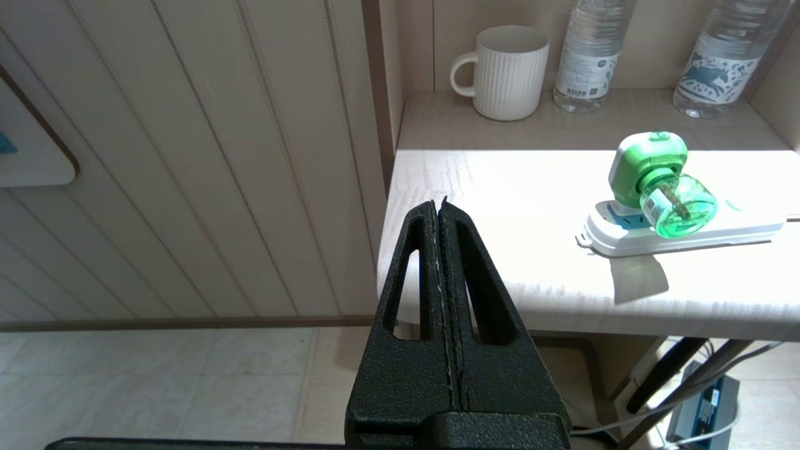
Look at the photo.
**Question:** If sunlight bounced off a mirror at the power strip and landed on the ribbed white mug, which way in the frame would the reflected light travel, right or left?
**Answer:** Left.

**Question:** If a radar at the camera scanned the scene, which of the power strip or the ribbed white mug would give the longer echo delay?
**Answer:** The power strip.

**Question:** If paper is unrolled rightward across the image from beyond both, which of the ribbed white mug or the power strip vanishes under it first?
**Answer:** The ribbed white mug.

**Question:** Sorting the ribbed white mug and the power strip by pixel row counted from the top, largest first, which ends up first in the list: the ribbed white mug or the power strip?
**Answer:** The power strip.

